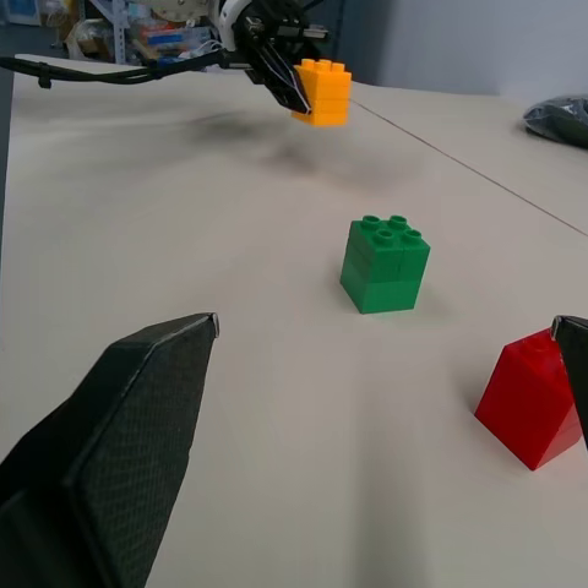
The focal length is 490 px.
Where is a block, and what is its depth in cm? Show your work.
Pixel: (527, 404)
Endpoints: (500, 355), (562, 451)
Size in the image = √((562 − 500)² + (451 − 355)²) = 114 px
True size ≈ 4.3 cm
Distance from the camera = focal length × true size / size in the image = 490 × 4.3 / 114 = 18.5 cm
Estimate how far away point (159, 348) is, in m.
0.07
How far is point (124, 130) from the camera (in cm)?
39.3
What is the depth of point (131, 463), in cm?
6.3
